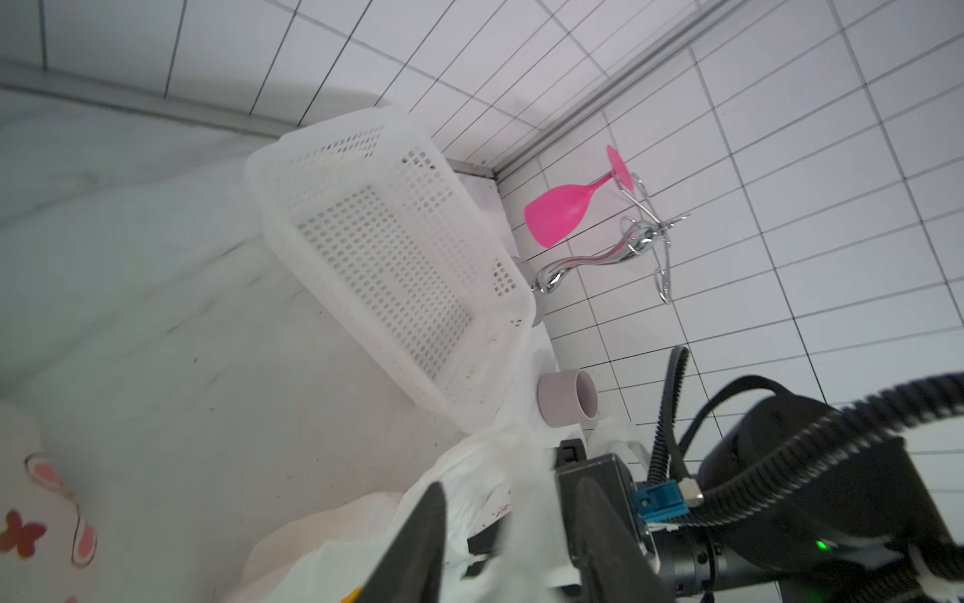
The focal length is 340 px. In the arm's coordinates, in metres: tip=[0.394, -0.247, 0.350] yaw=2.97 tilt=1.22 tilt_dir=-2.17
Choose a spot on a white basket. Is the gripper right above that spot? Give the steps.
White basket: at (376, 229)
Going straight down, the gripper lands at: (204, 515)
Gap right in the image ≈ 0.075 m
Gap up in the image ≈ 0.331 m
Image right, in the arm's axes = (cos(yaw), sin(yaw)) = (cos(2.97), sin(2.97)) = (-0.985, 0.171)
Image up, in the arm's axes = (-sin(yaw), cos(yaw)) = (-0.171, -0.985)
Move = gap right × image right + gap up × image up = 0.075 × (-0.985, 0.171) + 0.331 × (-0.171, -0.985) = (-0.130, -0.313) m
New position = tip + move = (0.394, -0.247) + (-0.130, -0.313) = (0.264, -0.560) m
Length of the move = √((-0.130)² + (-0.313)²) = 0.339 m
Lined up (within 0.02 m)? 0.339 ≥ 0.02, so no
